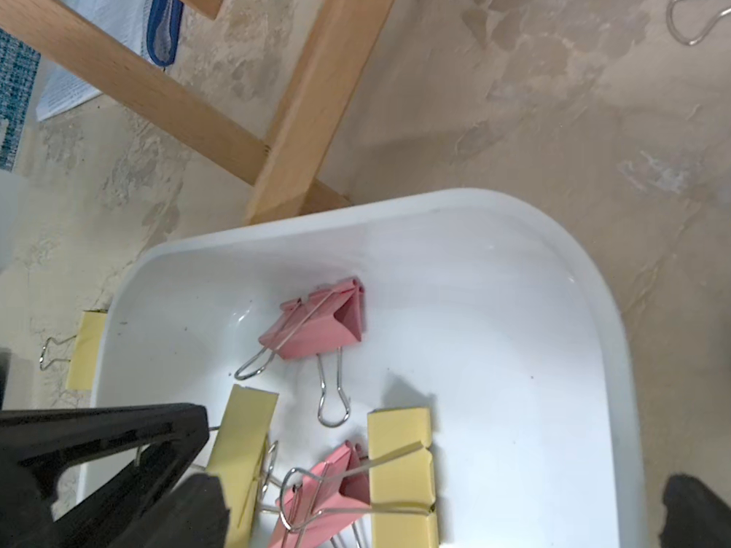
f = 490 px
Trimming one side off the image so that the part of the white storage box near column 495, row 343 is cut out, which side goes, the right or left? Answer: right
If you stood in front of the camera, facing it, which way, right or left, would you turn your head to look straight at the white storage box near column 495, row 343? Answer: left
